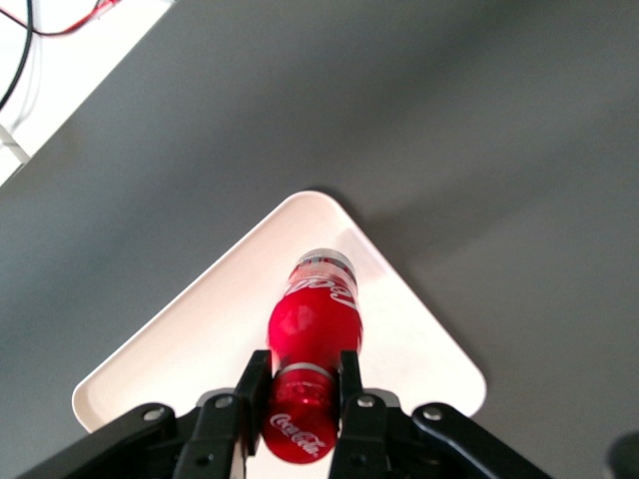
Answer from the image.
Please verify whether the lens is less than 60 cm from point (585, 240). yep
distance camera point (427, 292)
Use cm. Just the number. 34.9
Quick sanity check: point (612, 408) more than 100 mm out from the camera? yep
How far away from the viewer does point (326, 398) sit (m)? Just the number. 0.124
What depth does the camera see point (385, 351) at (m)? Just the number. 0.361
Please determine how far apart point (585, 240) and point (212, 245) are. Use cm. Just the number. 33.1
